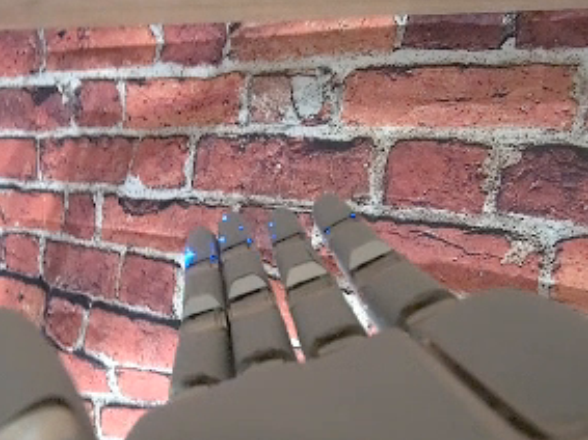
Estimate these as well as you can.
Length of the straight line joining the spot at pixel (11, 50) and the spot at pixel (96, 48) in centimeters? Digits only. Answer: 15.2
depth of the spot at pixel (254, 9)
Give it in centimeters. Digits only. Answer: 49.9
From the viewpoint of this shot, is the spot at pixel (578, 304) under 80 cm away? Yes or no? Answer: Yes.
